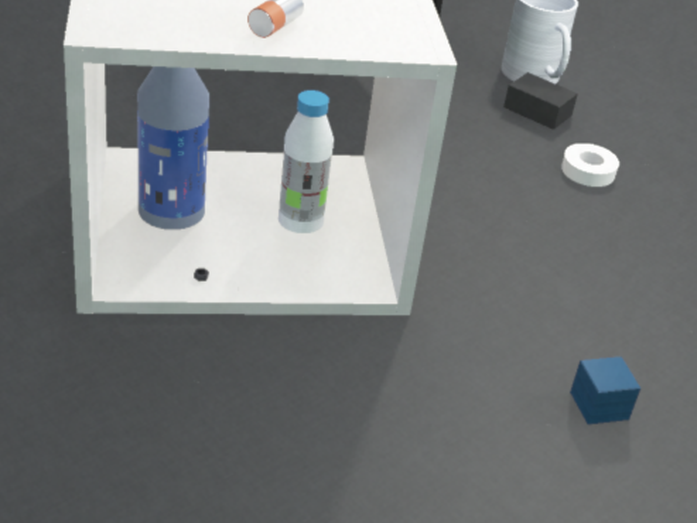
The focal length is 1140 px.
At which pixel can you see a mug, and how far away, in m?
(539,33), 1.492 m

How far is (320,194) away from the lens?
116.9 cm

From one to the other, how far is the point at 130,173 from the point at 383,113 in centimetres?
28.3

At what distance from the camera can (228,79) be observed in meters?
1.459

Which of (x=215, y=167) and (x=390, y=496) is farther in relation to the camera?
(x=215, y=167)

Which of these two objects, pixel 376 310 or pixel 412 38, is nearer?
pixel 412 38

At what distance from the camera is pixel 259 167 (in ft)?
4.204

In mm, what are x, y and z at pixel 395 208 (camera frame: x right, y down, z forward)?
(47, -53, 1136)

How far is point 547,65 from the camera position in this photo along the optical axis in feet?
4.994

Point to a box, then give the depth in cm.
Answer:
(540, 101), 144.4 cm

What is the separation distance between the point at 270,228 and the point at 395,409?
0.885 ft

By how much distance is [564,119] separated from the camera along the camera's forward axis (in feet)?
4.820

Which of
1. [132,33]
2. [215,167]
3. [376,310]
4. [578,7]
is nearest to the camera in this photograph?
[132,33]

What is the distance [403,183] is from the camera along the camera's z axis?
1.097 m

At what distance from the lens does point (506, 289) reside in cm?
117.9

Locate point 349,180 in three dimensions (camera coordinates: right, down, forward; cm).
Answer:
(0.2, -9.2, 128.1)

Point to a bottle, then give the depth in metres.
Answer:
[306, 166], 1.140 metres

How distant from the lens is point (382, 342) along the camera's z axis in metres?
1.091

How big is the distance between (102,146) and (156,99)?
0.458 ft

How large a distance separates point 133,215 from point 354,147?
1.000 feet
